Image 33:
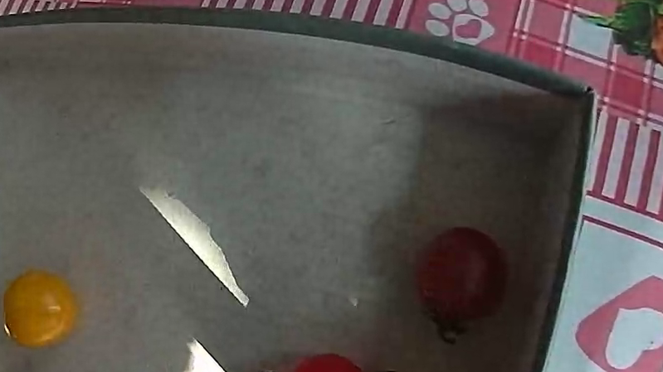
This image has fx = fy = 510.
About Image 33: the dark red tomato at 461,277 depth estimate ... 11.1 cm.
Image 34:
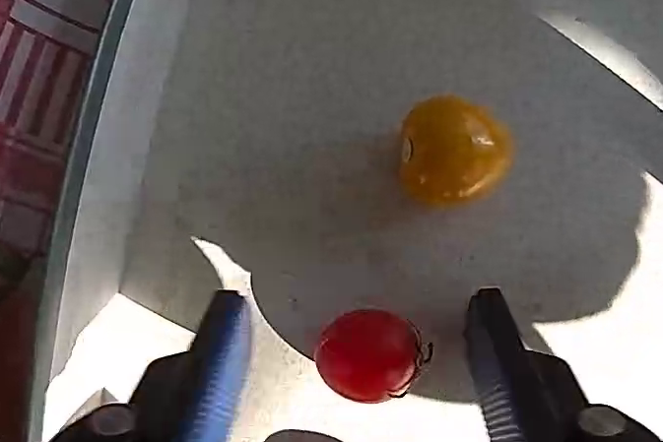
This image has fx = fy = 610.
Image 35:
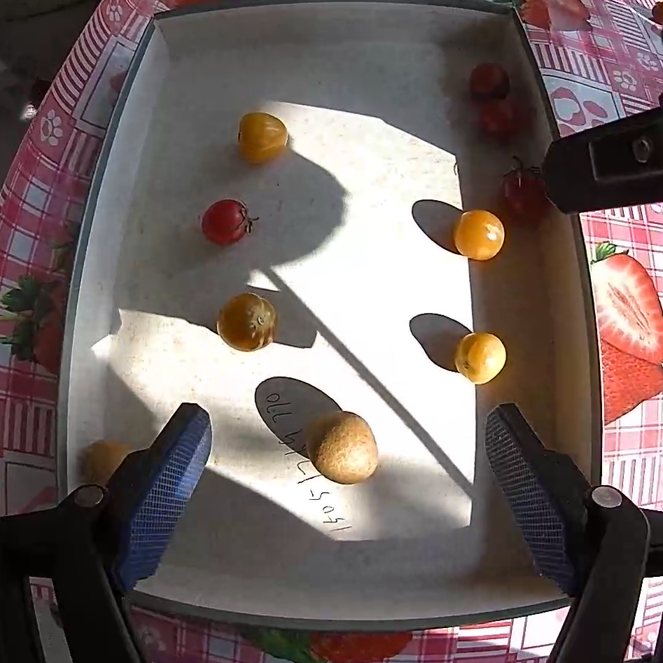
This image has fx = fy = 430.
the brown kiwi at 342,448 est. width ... 2.4 cm.
